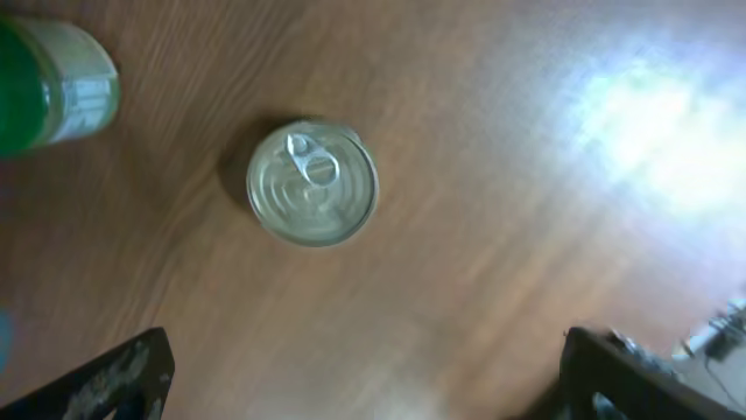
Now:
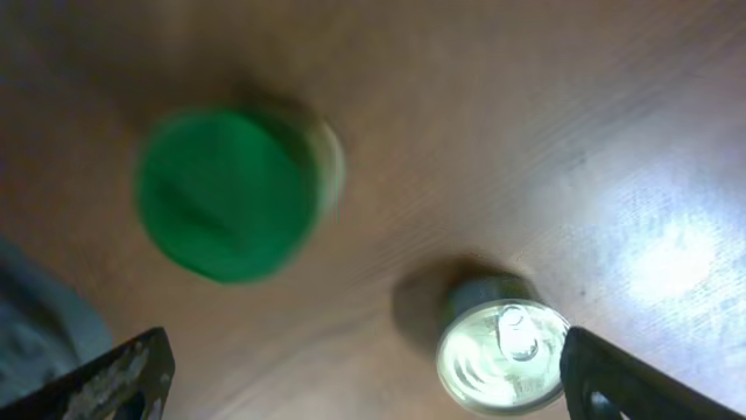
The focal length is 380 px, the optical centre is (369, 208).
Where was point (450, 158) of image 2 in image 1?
[202, 21]
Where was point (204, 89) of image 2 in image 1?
out of view
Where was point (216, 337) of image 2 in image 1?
[92, 274]
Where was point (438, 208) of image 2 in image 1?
[215, 74]
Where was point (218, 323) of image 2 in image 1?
[88, 260]
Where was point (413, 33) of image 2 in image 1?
out of view
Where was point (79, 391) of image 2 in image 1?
on the gripper
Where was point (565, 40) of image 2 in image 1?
out of view
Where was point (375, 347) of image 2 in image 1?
[230, 230]
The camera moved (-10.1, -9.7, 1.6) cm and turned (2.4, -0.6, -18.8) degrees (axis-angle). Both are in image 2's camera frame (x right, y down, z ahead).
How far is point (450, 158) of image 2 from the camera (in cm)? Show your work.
In image 1: (202, 21)
Lens distortion: small
With the camera's turn undone = (202, 21) rotated by (-2.4, 0.6, 18.8) degrees = (275, -1)
Shift in x = 275 − 450 = -175 px
Pixels from centre = 275 − 369 = -94 px
Depth = (focal length × move right − pixels from centre × move ahead) ÷ shift = (380 × (-10.1) − (-94) × 1.6) ÷ (-175) = (-3838 − (-150.4)) ÷ (-175) = -3687.6 ÷ (-175) = 21.1 cm
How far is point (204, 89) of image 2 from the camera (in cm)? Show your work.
In image 1: out of view, so can't triangulate
Depth ≈ 20.9 cm
